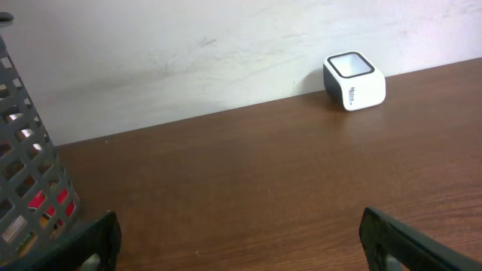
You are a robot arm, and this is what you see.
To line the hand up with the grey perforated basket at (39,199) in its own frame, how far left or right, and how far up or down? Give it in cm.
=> 22.5 cm to the left, then 10.9 cm down
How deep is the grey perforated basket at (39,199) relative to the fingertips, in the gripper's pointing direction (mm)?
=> about 140 mm
